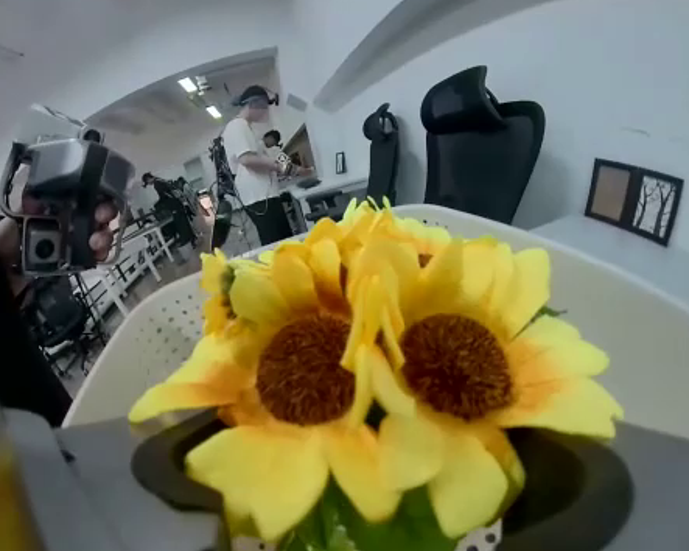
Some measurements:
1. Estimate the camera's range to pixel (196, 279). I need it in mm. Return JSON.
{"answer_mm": 161}
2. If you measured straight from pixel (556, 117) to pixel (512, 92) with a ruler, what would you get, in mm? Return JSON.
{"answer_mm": 162}
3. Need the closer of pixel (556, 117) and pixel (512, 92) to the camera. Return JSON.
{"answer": "pixel (556, 117)"}
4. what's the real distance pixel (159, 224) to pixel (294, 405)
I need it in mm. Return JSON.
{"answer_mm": 4913}
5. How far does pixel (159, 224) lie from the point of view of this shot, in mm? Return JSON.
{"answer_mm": 3617}
